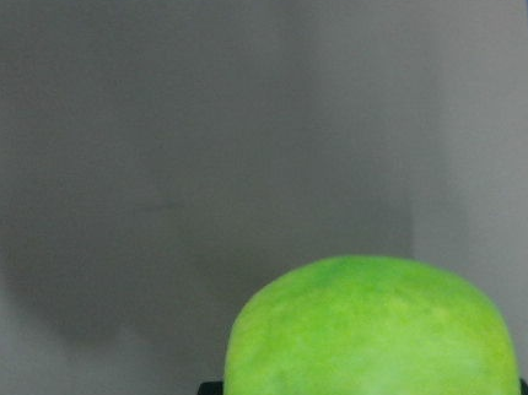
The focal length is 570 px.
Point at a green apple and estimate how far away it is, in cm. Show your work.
Pixel: (373, 374)
Edges: (225, 374), (517, 374)
Apparent size = 517 - 225 = 292 px
True size ~ 7.0 cm
Distance from the camera = focal length * true size / apparent size = 570 * 7.0 / 292 = 13.7 cm
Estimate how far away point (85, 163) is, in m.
0.170
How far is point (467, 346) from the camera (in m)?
0.131
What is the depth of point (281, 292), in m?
0.144
